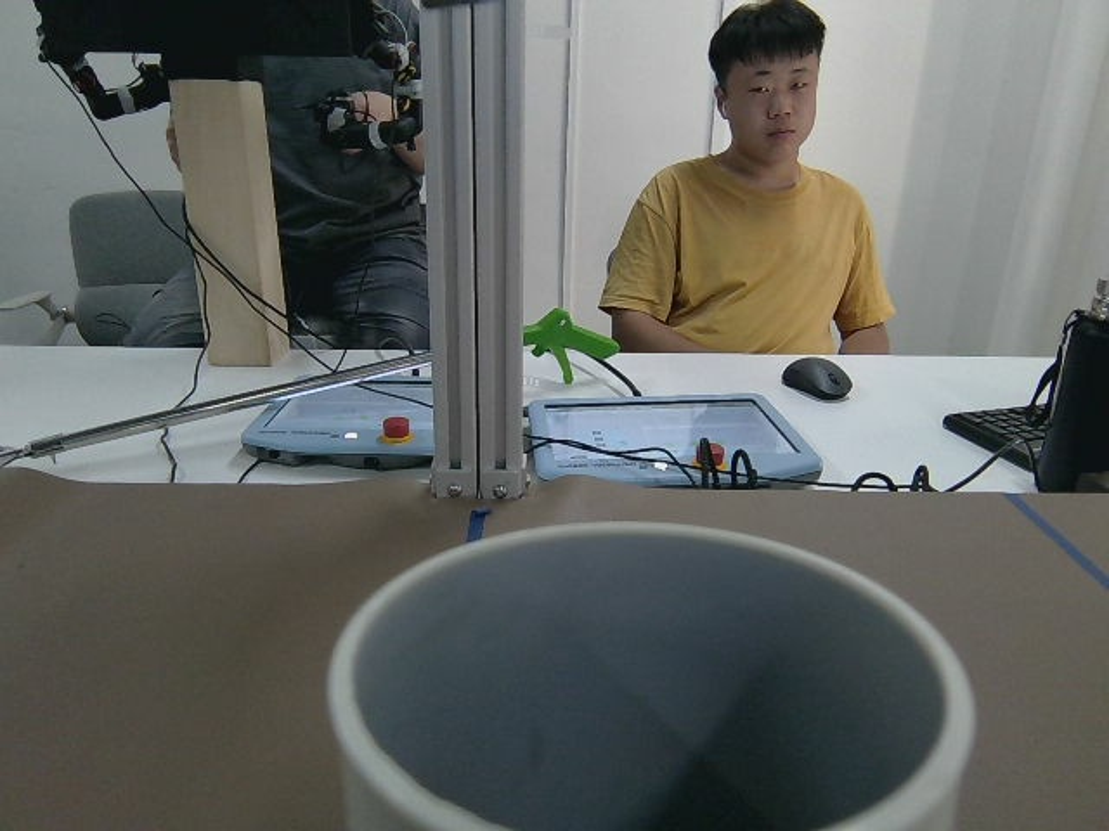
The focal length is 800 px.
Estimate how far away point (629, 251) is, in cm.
156.8
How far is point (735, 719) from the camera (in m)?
0.143
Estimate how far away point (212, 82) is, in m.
1.057
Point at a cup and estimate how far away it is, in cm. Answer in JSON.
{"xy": [602, 676], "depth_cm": 14.3}
